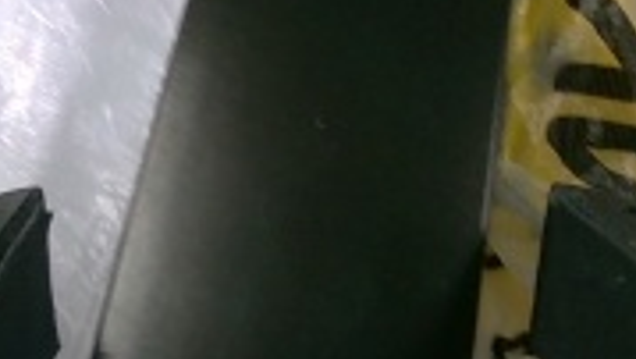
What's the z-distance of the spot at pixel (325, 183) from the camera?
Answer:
about 10.9 cm
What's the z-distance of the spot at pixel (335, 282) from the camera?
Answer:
about 10.5 cm
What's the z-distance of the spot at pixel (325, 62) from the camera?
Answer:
about 11.4 cm
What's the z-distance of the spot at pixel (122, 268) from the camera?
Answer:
about 10.3 cm
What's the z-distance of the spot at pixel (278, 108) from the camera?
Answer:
about 11.1 cm
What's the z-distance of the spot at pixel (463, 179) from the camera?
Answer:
about 10.8 cm
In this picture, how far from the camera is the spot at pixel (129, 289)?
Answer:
about 10.2 cm
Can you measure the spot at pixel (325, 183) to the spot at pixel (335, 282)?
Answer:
about 1.4 cm
